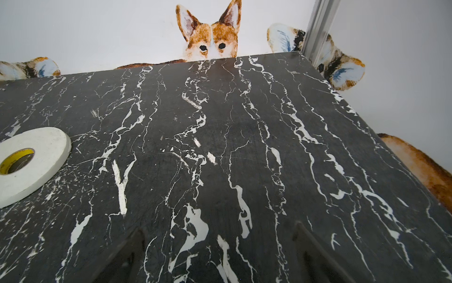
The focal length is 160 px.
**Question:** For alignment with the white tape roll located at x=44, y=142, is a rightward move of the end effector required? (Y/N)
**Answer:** N

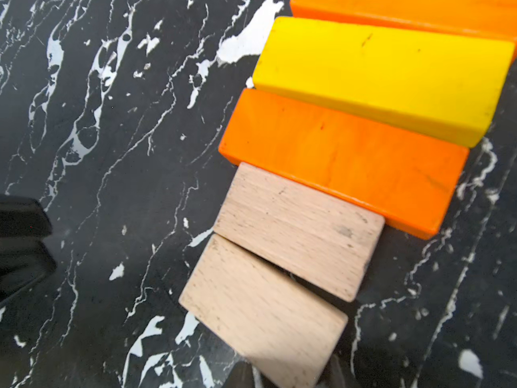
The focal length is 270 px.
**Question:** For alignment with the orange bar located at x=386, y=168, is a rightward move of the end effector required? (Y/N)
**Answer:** Y

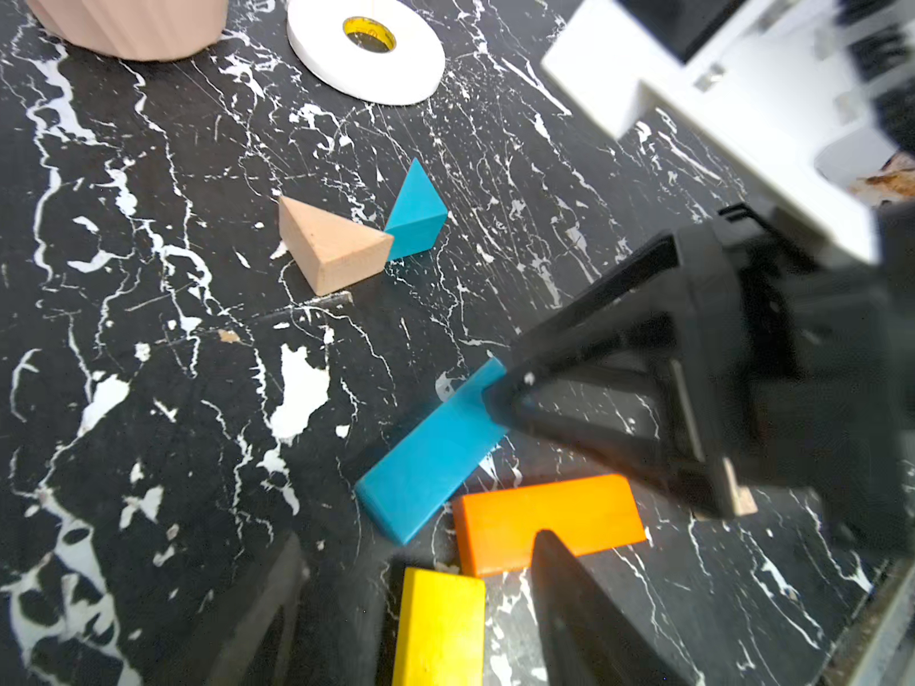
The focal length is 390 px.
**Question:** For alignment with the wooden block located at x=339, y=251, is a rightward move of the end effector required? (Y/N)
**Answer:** N

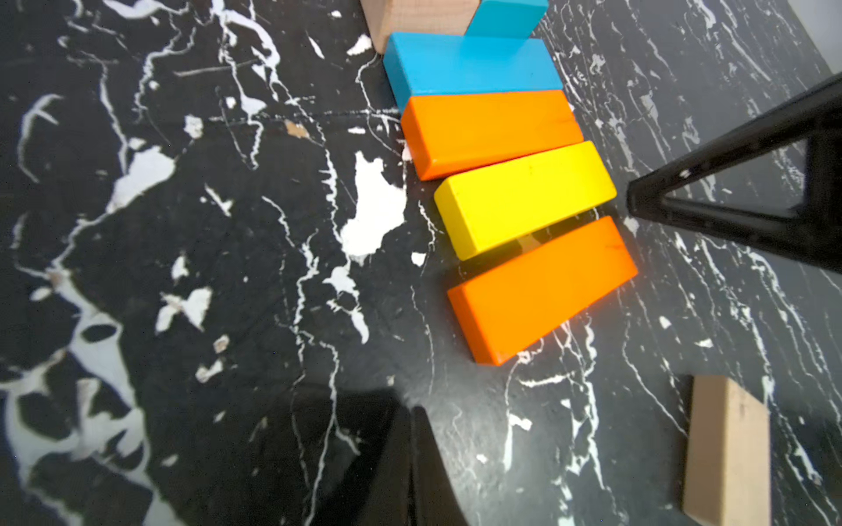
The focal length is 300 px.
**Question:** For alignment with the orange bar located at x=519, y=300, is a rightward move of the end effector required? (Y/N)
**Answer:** Y

